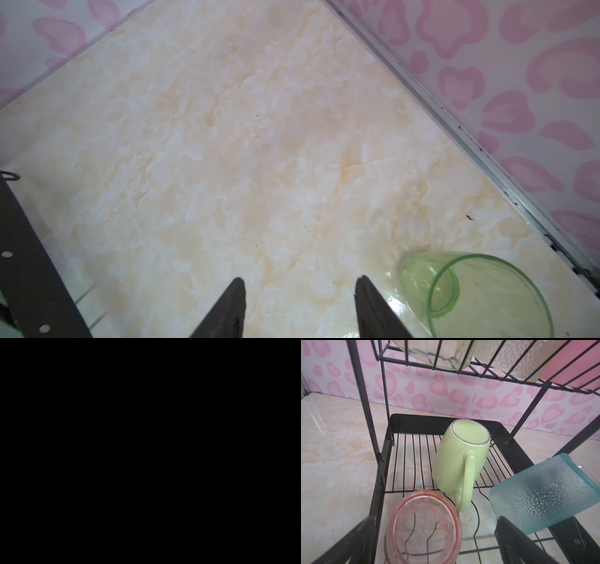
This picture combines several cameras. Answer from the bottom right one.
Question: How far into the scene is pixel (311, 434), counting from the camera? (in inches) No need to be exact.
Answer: 10 inches

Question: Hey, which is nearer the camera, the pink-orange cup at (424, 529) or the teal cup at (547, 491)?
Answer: the pink-orange cup

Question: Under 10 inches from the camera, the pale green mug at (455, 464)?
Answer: yes

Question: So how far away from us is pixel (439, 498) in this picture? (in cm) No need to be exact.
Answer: 12 centimetres

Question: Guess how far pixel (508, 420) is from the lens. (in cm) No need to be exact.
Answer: 53 centimetres

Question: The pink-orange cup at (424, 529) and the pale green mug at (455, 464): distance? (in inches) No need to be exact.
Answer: 4 inches

